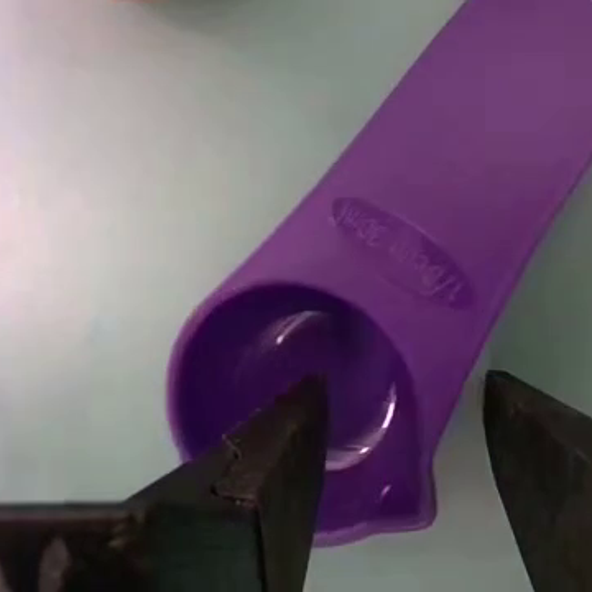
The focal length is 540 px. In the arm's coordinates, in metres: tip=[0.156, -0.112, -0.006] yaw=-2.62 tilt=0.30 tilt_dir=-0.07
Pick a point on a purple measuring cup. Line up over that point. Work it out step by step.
Purple measuring cup: at (370, 280)
Going straight down, the gripper lands at: (410, 388)
Error right in the image ≈ -0.006 m
Error up in the image ≈ 0.024 m
Image right, in the arm's axes = (cos(yaw), sin(yaw)) = (cos(-2.62), sin(-2.62)) = (-0.867, -0.498)
Image up, in the arm's axes = (-sin(yaw), cos(yaw)) = (0.498, -0.867)
Move = error right · image right + error up · image up = -0.006 · (-0.867, -0.498) + 0.024 · (0.498, -0.867) = (0.017, -0.018) m
Goal = tip + move = (0.156, -0.112) + (0.017, -0.018) = (0.173, -0.130) m
Distance to move = √(0.017² + (-0.018)²) = 0.025 m
Lined up before moving (within 0.02 m)? 0.025 ≥ 0.02, so no
